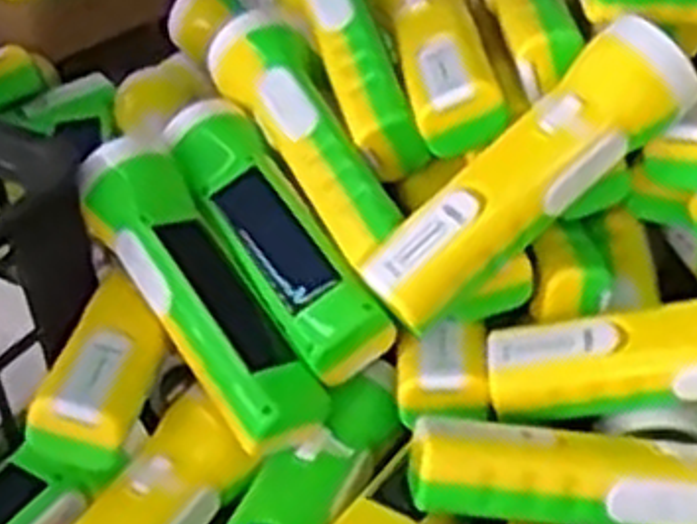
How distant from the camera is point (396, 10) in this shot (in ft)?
2.332

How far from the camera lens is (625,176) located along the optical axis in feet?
2.083

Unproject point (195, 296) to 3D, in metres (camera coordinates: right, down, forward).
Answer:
(-0.070, 0.016, 0.612)

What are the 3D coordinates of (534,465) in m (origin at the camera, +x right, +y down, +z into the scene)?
(0.076, 0.084, 0.552)

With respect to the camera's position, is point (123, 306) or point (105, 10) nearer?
point (123, 306)

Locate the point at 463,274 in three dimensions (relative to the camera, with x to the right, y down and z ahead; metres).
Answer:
(0.049, 0.005, 0.574)

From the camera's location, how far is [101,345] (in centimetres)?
59.4

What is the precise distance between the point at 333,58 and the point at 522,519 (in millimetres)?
248

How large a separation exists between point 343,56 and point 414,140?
0.059 metres

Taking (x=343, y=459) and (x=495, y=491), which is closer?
(x=495, y=491)

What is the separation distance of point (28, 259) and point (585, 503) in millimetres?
275

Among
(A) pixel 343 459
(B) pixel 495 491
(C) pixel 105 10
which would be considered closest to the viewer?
(B) pixel 495 491

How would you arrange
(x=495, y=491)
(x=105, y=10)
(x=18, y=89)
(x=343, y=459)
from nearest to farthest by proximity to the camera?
(x=495, y=491) → (x=343, y=459) → (x=18, y=89) → (x=105, y=10)

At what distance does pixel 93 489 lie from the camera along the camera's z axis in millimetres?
607

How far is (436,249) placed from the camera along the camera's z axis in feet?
1.889

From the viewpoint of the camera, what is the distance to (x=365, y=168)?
62.2cm

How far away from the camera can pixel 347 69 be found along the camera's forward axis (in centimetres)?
65.3

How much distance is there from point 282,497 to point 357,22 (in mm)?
240

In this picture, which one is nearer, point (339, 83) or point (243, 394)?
point (243, 394)

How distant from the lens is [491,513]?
1.799 ft

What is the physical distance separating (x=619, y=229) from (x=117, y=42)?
0.514 m

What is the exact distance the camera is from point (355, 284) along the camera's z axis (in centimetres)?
58.6

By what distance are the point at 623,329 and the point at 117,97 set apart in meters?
0.381
